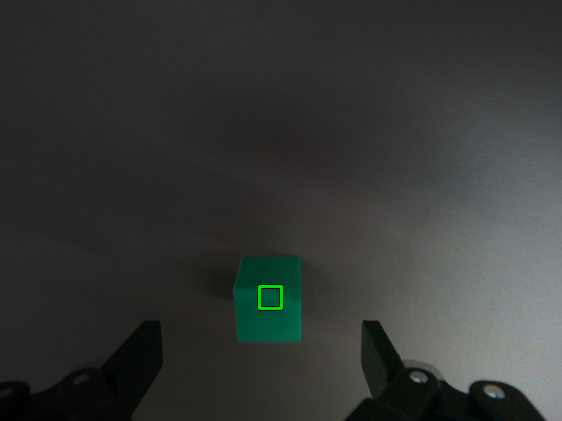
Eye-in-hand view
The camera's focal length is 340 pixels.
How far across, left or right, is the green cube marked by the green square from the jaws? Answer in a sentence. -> It comes to 4 millimetres to the right.
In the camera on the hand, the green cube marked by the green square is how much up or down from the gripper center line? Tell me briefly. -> Should be 24 millimetres up.
